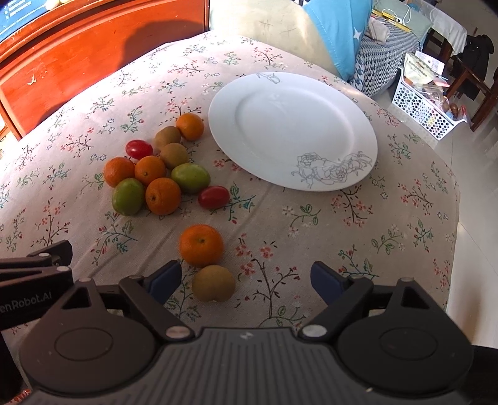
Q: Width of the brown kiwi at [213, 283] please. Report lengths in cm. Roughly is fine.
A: roughly 3 centimeters
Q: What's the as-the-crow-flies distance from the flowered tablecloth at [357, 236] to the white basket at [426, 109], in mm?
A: About 1114 millimeters.
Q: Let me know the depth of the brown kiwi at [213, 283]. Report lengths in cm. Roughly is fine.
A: The depth is 15 centimeters.
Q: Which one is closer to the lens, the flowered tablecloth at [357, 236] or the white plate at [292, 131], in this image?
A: The flowered tablecloth, I think.
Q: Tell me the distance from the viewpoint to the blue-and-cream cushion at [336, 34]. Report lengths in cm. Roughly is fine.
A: The blue-and-cream cushion at [336, 34] sits about 27 centimeters away.
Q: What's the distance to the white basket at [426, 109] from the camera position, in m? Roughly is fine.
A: Looks like 0.80 meters.
